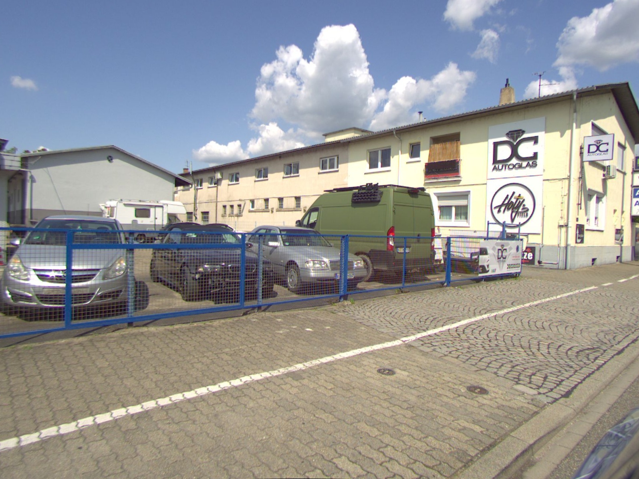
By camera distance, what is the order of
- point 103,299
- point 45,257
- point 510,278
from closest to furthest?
1. point 45,257
2. point 103,299
3. point 510,278

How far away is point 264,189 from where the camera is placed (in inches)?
1336

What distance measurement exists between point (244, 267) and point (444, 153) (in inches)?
674

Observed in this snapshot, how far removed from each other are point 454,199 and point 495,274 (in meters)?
9.88

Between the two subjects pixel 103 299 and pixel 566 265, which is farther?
pixel 566 265

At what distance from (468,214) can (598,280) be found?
8.22 meters

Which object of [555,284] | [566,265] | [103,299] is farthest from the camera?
[566,265]

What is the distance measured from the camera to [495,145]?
19.6m

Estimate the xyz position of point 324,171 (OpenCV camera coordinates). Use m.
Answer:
(0.31, -4.69, 28.42)

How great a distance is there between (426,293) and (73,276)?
6916mm

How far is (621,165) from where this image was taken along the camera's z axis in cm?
2151

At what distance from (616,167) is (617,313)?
14.8 m

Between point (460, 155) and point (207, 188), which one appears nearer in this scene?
point (460, 155)

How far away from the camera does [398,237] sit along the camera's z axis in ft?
29.0

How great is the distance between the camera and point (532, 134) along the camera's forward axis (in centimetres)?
1832

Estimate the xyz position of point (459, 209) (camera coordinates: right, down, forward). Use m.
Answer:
(7.46, -1.56, 21.53)

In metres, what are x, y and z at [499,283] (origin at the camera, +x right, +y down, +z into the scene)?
(5.03, 1.18, 11.40)

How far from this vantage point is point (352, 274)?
27.9ft

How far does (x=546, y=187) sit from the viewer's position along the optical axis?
18.0 m

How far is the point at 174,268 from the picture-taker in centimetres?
530

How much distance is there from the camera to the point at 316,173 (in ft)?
95.3

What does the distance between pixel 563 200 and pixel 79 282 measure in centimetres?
1857
